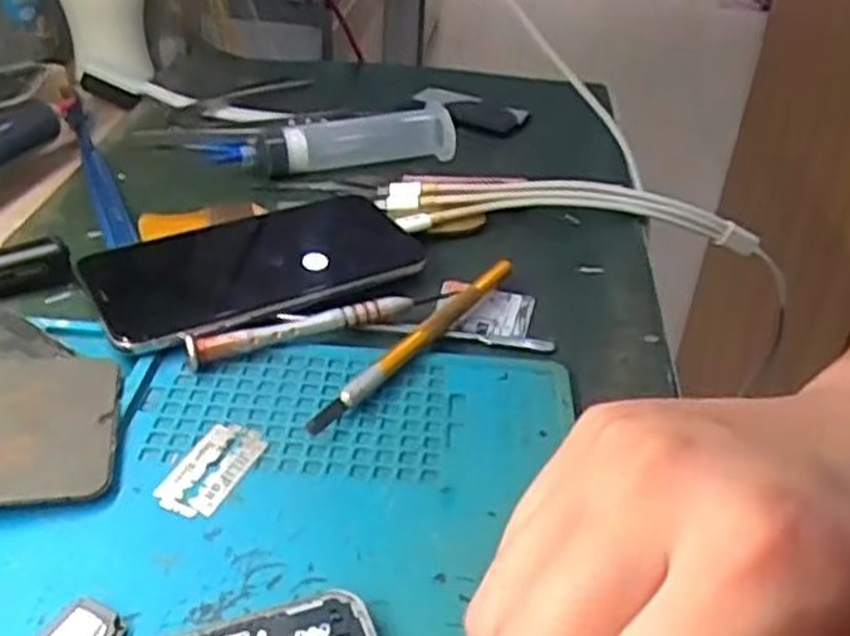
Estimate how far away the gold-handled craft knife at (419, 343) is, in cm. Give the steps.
Edges: (308, 432), (510, 261)
Actual size parallel to the image plane ~ 10.5 cm
Apparent size = sqrt((510 - 308)**2 + (432 - 261)**2) = 265 px
Focal length ~ 850 px
Depth = focal length * actual size / apparent size = 850 * 10.5 / 265 = 33.7 cm
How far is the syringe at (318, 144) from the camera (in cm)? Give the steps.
Edges: (210, 156), (457, 131)
Actual size parallel to the image plane ~ 14.0 cm
Apparent size = sqrt((457 - 210)**2 + (156 - 131)**2) = 248 px
Depth = focal length * actual size / apparent size = 850 * 14.0 / 248 = 48.0 cm
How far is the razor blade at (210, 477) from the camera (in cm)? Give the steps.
Edges: (247, 427), (173, 513)
Actual size parallel to the image plane ~ 3.8 cm
Apparent size = sqrt((247 - 173)**2 + (513 - 427)**2) = 113 px
Depth = focal length * actual size / apparent size = 850 * 3.8 / 113 = 28.6 cm
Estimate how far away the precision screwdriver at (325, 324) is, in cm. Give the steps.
Edges: (186, 351), (436, 300)
Actual size parallel to the image plane ~ 10.3 cm
Apparent size = sqrt((436 - 186)**2 + (351 - 300)**2) = 255 px
Depth = focal length * actual size / apparent size = 850 * 10.3 / 255 = 34.3 cm
